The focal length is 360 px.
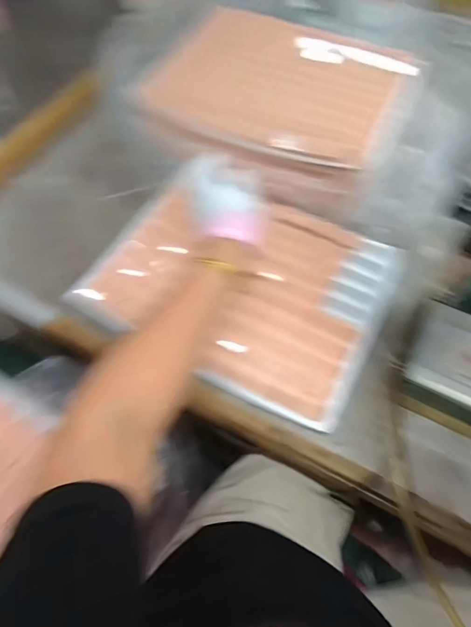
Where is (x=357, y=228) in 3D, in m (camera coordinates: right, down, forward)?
(0.189, -0.133, 0.565)

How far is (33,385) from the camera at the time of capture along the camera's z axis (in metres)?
0.662

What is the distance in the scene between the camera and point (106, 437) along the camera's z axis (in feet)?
0.838

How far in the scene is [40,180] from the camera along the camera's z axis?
58.5 cm

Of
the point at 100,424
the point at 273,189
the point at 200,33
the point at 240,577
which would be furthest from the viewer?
the point at 200,33

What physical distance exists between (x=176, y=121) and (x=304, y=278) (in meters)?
0.308

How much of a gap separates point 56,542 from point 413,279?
0.513 metres

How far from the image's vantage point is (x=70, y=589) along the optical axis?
0.230 m

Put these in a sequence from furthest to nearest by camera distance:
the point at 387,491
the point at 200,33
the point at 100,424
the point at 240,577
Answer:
the point at 200,33 → the point at 240,577 → the point at 387,491 → the point at 100,424

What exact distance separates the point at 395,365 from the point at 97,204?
541 mm

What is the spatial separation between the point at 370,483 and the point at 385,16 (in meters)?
0.903

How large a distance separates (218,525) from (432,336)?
36.0 cm

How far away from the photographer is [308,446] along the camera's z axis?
1.384 ft

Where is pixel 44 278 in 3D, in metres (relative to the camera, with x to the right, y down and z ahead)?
(-0.310, -0.056, 0.591)

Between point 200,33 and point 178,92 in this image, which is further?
point 200,33

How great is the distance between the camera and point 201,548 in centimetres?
44.6

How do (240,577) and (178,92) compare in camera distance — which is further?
(178,92)

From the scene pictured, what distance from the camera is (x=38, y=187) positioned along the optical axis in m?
0.584

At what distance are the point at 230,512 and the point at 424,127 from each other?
631mm

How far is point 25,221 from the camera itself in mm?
574

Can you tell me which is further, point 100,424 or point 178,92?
point 178,92

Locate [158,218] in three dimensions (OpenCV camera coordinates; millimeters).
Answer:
(-113, -139, 535)

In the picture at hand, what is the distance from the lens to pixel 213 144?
546 mm
